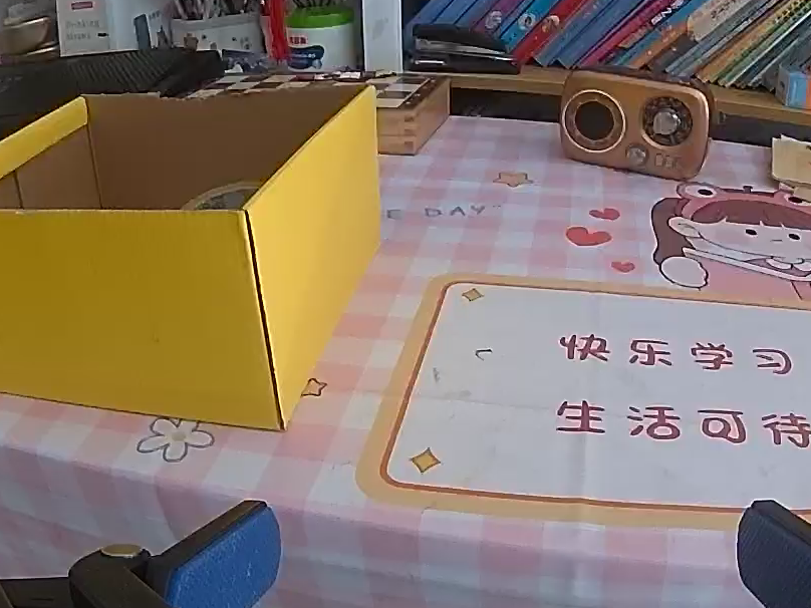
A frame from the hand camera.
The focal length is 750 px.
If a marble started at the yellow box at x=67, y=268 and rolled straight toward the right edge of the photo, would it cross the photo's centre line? yes
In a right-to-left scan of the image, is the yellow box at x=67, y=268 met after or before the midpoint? after
